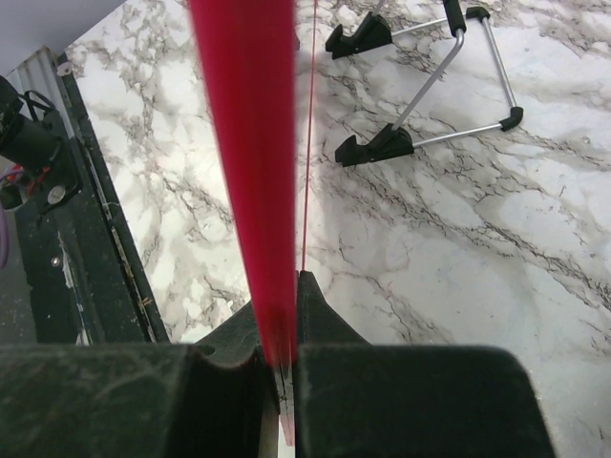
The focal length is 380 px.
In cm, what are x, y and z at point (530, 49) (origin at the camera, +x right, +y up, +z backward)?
(21.4, 17.5, -35.6)

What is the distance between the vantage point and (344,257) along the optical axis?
34.2 cm

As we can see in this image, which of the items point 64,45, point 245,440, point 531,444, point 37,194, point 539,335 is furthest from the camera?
point 64,45

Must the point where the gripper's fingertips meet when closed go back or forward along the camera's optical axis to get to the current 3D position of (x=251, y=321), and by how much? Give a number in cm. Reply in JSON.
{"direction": "back", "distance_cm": 5.6}

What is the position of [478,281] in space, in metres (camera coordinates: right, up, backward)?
(0.135, -0.040, -0.296)

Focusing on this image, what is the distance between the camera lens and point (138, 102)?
0.53 m

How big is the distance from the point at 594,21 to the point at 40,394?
47.5 cm

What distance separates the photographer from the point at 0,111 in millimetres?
448

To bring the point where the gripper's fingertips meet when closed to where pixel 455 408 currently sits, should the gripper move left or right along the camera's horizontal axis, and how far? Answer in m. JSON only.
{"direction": "right", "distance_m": 0.018}

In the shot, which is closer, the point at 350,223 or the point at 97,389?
the point at 97,389

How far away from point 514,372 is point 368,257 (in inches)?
11.95

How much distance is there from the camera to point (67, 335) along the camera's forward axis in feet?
1.35

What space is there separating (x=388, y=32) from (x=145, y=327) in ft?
1.35

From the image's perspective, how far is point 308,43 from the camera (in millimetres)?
462

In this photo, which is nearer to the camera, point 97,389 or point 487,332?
point 97,389

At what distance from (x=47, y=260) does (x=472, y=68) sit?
54.0 centimetres

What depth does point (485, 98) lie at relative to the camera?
0.35 m

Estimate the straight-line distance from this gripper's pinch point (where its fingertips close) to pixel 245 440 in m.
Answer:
0.09

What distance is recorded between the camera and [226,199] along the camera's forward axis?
413 mm

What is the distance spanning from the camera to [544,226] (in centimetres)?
29.5

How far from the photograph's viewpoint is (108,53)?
0.61 meters

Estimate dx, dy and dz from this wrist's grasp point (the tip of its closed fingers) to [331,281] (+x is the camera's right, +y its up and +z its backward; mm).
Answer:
(27, -25, -188)

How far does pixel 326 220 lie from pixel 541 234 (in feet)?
0.59

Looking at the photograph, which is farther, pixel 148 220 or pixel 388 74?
pixel 148 220

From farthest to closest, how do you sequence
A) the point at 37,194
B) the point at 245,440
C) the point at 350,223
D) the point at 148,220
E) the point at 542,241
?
1. the point at 37,194
2. the point at 148,220
3. the point at 350,223
4. the point at 542,241
5. the point at 245,440

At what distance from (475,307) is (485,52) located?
256mm

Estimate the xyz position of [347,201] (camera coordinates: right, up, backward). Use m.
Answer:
(0.038, 0.028, -0.362)
